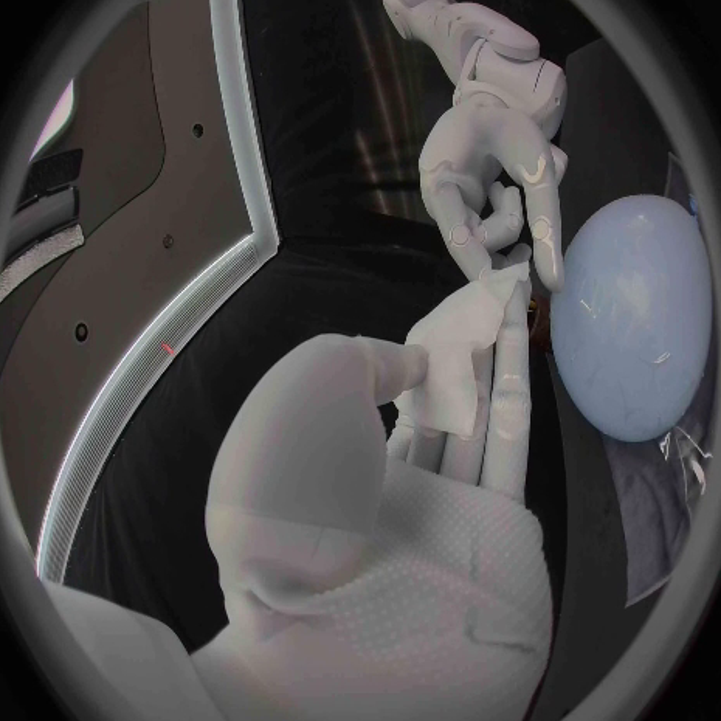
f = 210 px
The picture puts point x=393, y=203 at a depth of 100.3 centimeters.
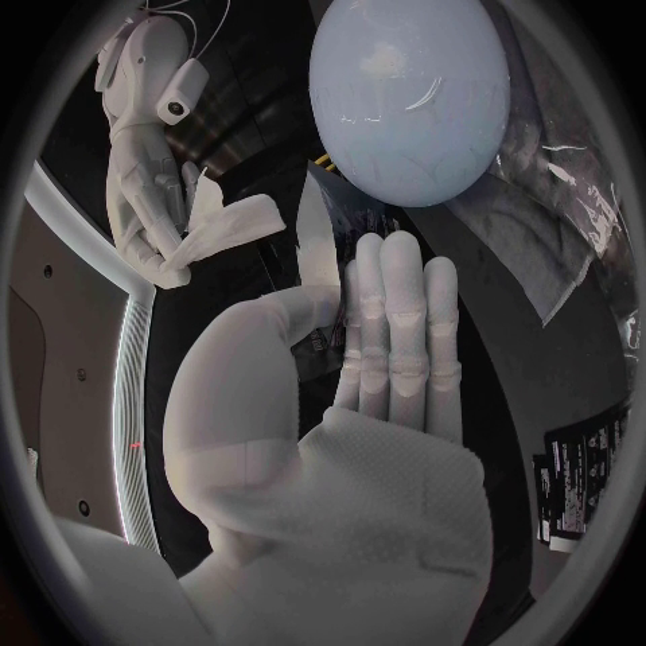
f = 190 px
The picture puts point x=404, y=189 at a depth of 11.3 centimeters.
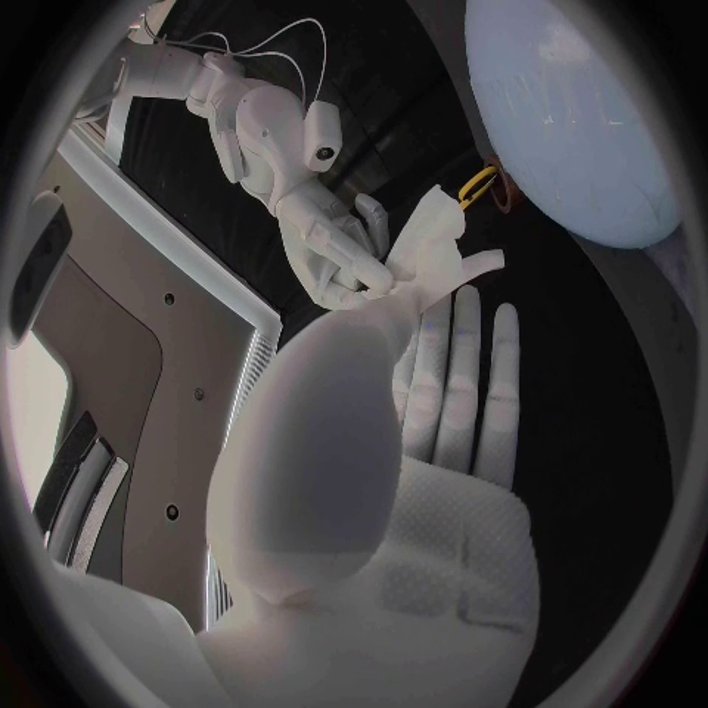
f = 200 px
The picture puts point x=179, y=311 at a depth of 99.2 centimeters.
